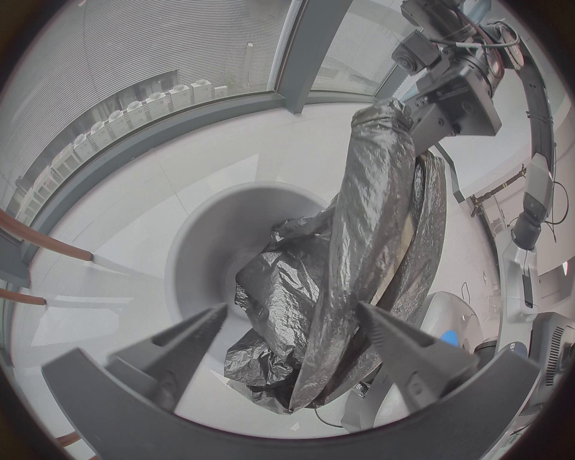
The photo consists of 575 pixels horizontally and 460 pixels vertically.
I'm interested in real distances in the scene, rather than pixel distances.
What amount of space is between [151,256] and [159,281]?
65 millimetres

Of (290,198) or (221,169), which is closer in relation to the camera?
(290,198)

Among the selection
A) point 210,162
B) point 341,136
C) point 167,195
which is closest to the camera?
point 167,195

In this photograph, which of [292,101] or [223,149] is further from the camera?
[292,101]

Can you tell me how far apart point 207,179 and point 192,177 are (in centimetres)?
4.8

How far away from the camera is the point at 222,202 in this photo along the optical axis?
0.584 ft

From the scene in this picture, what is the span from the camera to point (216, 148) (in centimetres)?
46.5

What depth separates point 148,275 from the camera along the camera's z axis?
285 mm

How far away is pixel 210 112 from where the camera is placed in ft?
1.497

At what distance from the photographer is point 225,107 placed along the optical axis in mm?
483

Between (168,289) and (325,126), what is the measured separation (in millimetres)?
877

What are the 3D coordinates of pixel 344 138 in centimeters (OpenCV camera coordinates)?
(29.5, -47.5, 70.4)

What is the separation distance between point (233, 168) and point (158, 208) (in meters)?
0.252

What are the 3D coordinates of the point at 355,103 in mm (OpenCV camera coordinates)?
(576, -1075, 1025)

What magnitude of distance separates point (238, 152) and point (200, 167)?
0.137 meters

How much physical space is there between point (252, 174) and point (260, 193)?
0.303 meters

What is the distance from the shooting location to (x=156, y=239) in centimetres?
31.9

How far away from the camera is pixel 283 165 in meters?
0.513

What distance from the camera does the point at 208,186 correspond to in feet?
1.343

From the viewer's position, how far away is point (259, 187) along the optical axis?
0.190m

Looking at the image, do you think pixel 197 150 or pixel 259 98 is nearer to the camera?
pixel 197 150

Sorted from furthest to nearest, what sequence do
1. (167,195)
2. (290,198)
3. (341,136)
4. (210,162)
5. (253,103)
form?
(341,136)
(253,103)
(210,162)
(167,195)
(290,198)

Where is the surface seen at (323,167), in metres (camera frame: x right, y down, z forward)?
(0.138, -0.243, 0.566)
